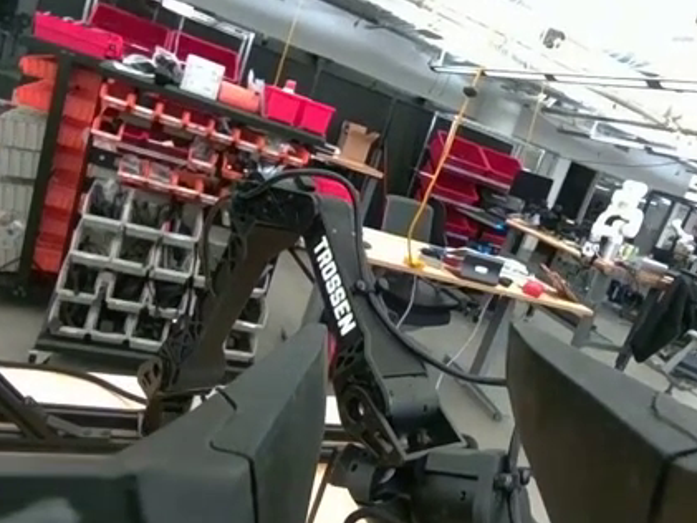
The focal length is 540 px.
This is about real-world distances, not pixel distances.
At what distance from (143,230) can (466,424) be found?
1928mm

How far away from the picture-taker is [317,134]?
2.245m

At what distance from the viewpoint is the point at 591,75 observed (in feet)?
16.342

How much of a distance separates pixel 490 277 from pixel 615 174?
10.755 feet

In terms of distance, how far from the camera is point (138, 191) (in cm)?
214.4

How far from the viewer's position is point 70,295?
7.007 feet

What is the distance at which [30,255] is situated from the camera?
94.00 inches

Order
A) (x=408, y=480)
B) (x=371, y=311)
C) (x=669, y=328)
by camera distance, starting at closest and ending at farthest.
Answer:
(x=408, y=480) < (x=371, y=311) < (x=669, y=328)

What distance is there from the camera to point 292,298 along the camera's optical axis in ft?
11.753

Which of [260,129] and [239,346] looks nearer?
[260,129]

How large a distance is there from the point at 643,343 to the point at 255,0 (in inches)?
169.24

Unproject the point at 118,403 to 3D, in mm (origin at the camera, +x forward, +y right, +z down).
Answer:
(745, -316, 195)

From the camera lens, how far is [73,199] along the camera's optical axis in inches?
89.48

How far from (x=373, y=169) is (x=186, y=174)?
123.38 inches

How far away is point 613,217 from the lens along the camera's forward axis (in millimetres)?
3629

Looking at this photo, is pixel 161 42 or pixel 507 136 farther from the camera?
pixel 507 136

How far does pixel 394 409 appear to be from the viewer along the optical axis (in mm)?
390

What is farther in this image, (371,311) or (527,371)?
(371,311)

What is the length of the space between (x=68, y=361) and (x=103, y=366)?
127 millimetres

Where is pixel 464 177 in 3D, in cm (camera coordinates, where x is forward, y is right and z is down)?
(531.3, 116.1, -83.6)

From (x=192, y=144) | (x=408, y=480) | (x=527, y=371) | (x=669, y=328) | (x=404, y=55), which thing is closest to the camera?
(x=527, y=371)

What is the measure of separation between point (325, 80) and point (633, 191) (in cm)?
287.4

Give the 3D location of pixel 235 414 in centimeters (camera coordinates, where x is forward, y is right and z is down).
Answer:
(6.8, -1.4, 1.9)
